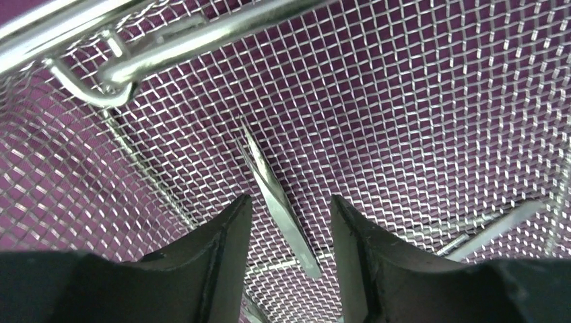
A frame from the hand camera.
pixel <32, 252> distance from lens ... 3 cm
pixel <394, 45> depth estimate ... 12 cm
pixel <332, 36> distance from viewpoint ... 12 cm
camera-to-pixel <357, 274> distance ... 9 cm
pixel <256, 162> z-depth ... 15 cm
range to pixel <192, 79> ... 13 cm
